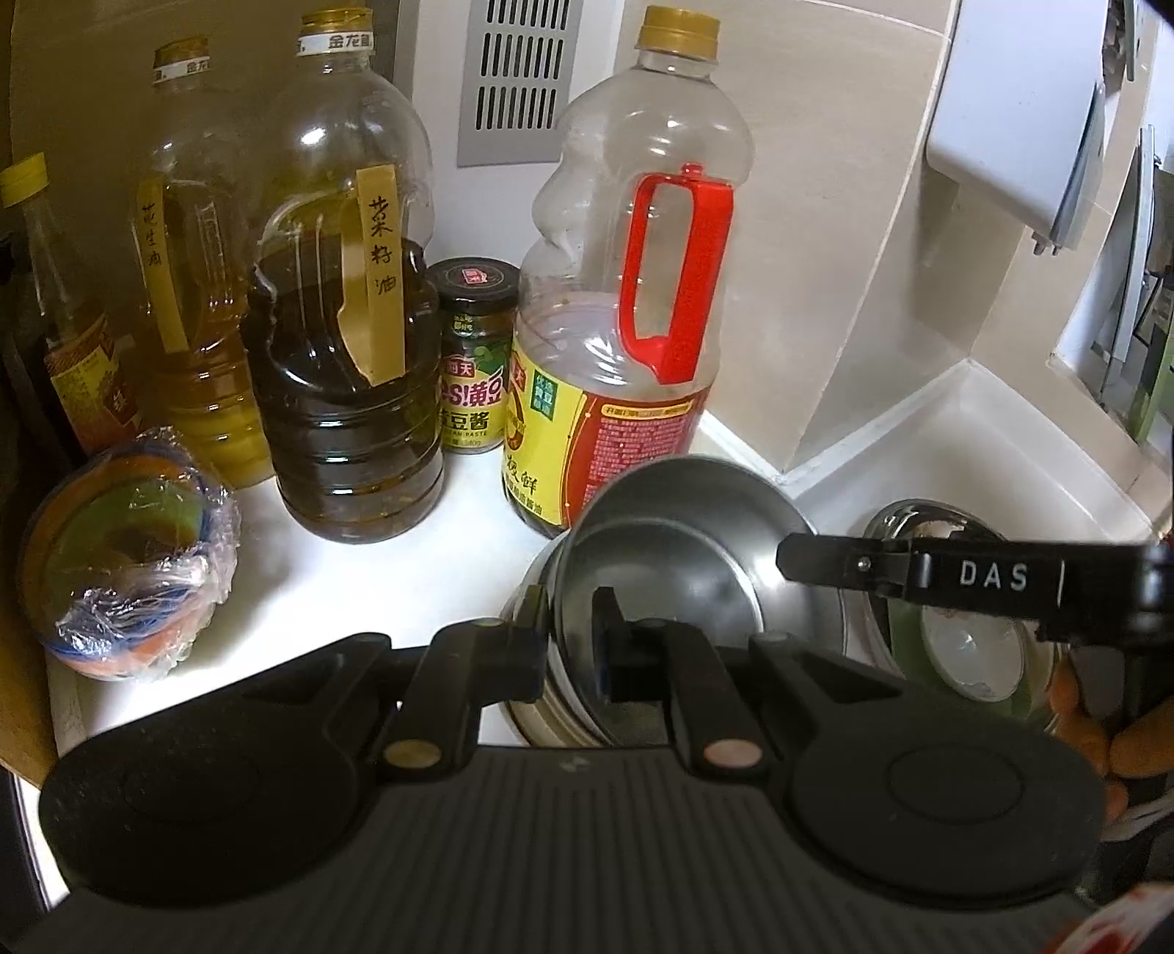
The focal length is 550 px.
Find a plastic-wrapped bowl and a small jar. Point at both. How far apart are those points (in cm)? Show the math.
Plastic-wrapped bowl: at (124, 566), depth ~ 18.9 cm
Small jar: at (472, 359), depth ~ 32.6 cm
Offset in the image plane ~ 18.5 cm
Depth offset = 32.6 - 18.9 = 13.7 cm
Straight-line distance = sqrt(offset in the image plane**2 + depth offset**2) = sqrt(18.5**2 + 13.7**2) = 23.0 cm
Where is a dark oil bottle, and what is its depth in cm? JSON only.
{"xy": [345, 368], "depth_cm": 24.0}
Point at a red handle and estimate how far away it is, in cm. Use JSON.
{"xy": [701, 282], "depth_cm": 21.4}
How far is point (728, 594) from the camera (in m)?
0.20
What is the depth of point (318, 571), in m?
0.29
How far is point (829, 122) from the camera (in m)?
0.21
